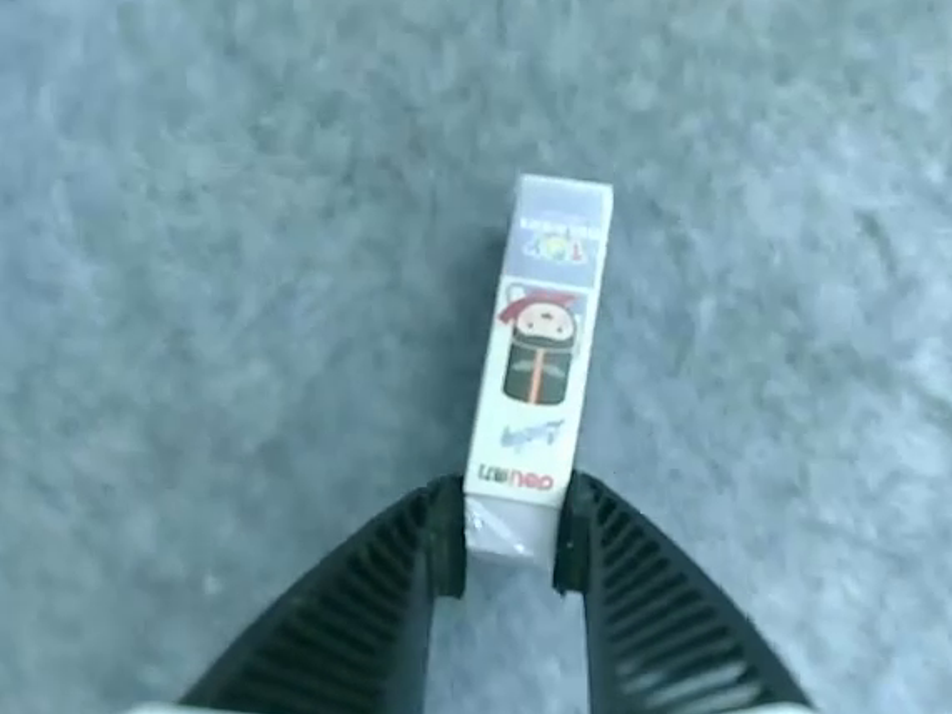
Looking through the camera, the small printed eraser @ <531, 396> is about 11.3 centimeters away.
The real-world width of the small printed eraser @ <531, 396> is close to 1.5 centimeters.
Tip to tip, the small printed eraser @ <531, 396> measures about 5.8 centimeters.
